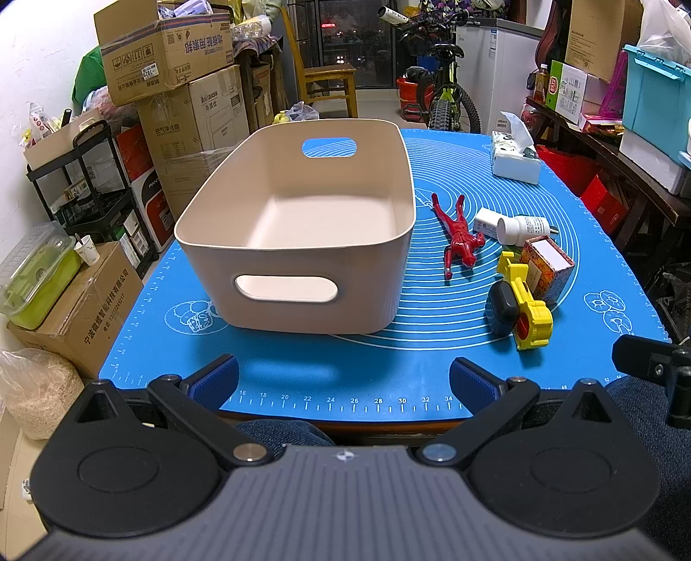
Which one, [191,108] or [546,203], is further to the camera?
[191,108]

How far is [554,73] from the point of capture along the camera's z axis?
0.865 metres

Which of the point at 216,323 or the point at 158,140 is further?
the point at 158,140

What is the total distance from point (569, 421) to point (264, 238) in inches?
15.71

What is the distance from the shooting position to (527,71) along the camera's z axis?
113.7 cm

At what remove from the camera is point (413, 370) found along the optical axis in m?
0.271

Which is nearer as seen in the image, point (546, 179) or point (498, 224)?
point (498, 224)

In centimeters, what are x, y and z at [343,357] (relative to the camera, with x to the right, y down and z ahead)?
(-0.4, 6.7, 28.3)

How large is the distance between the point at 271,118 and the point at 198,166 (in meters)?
0.840

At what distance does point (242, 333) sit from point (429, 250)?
23.9 cm

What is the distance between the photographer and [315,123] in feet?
1.389

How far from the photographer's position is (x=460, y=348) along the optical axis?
28.3cm

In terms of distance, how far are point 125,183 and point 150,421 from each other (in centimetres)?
117.5

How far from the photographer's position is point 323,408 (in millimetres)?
249

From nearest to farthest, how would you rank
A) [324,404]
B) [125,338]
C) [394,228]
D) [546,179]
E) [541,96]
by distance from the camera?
1. [324,404]
2. [125,338]
3. [394,228]
4. [546,179]
5. [541,96]

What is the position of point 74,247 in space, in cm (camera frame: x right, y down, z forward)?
(-84.4, -11.1, 72.2)

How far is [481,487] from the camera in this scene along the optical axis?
4.6 centimetres

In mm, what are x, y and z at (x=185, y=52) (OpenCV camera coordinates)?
(-497, -709, 702)

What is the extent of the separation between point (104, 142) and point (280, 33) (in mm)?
1358

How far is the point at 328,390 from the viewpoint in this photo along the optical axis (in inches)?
10.27

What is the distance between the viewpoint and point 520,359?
10.53 inches

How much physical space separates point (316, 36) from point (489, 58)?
203.7 centimetres

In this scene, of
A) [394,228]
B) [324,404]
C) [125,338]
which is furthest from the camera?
[394,228]
